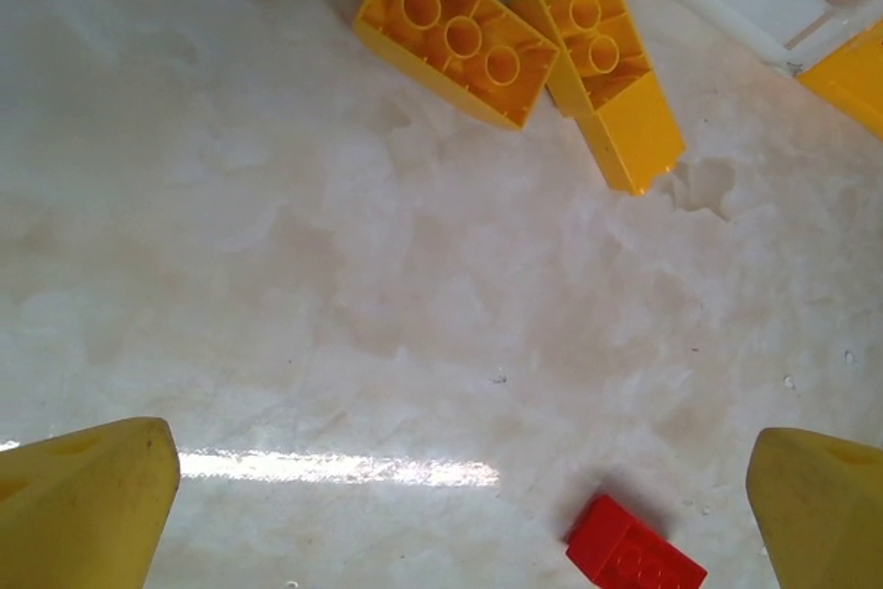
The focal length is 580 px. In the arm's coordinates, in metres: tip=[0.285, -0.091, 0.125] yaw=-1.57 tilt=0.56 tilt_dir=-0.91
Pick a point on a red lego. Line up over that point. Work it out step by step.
Red lego: pixel (617, 551)
Where the gripper would land: (312, 306)
Error right in the picture ~ 0.121 m
Error up in the picture ~ -0.114 m
Picture right, in the arm's axes = (cos(yaw), sin(yaw)) = (cos(-1.57), sin(-1.57)) = (0.001, -1.000)
Picture up, in the arm's axes = (-sin(yaw), cos(yaw)) = (1.000, 0.001)
Move = error right * picture right + error up * picture up = 0.121 * (0.001, -1.000) + (-0.114) * (1.000, 0.001) = (-0.114, -0.121) m
Goal = tip + move = (0.285, -0.091) + (-0.114, -0.121) = (0.171, -0.212) m
Distance to move = sqrt((-0.114)**2 + (-0.121)**2) = 0.166 m
Lined up before moving (within 0.02 m)? 0.166 >= 0.02, so no
